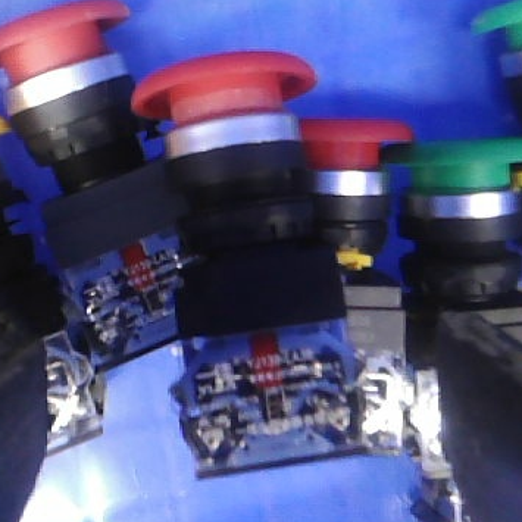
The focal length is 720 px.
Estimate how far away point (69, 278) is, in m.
0.159
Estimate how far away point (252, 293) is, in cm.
13.6
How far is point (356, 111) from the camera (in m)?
0.193
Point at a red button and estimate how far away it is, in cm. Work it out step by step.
Position in the image: (61, 36)
Endpoints: (37, 11), (57, 68)
Span in the image = √((57 - 37)² + (68 - 11)²) = 60 px
Real span ≈ 1.2 cm
Distance = focal length × real span / span in the image = 720 × 1.2 / 60 = 14.4 cm
